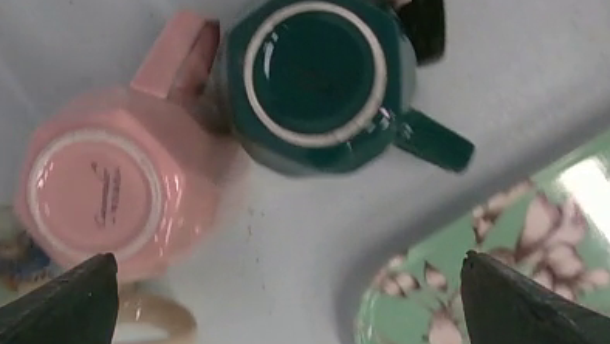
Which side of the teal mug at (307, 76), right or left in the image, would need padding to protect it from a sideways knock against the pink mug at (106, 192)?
left
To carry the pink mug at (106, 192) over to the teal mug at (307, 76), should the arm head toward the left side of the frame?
no
